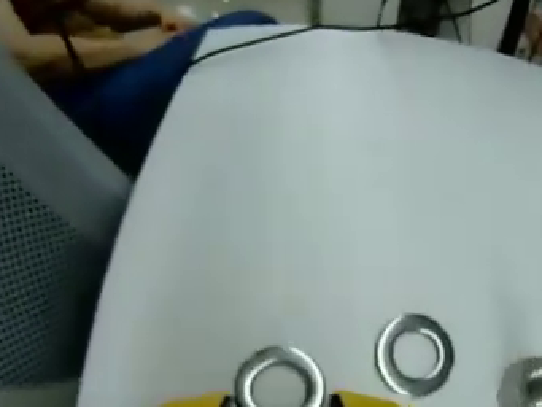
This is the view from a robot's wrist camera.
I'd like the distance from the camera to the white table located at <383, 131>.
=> 21.4 centimetres
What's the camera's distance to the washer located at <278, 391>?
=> 11.8 centimetres
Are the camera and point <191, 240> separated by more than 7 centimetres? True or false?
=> True
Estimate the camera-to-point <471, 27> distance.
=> 140.3 centimetres
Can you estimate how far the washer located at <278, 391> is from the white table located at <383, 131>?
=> 17.2 centimetres
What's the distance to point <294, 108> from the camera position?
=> 23.3 centimetres
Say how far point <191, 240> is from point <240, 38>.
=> 24.8 centimetres
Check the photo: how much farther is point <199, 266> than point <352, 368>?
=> 3.5 centimetres
